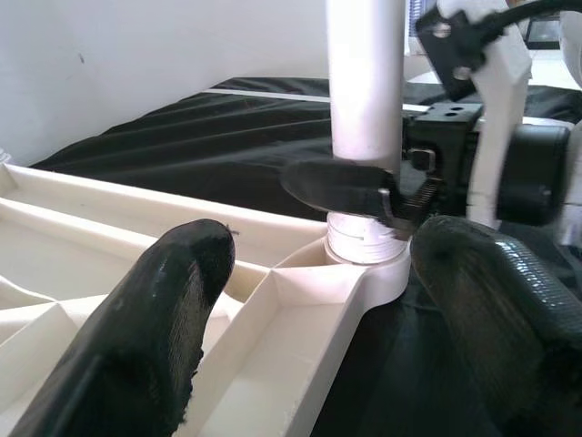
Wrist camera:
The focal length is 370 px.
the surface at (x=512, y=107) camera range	15 centimetres
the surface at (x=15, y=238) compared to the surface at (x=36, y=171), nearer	The surface at (x=15, y=238)
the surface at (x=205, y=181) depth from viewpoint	38 centimetres
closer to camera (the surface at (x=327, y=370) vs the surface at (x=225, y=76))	The surface at (x=327, y=370)
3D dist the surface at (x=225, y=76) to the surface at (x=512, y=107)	70 centimetres
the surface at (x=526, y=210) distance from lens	15 centimetres
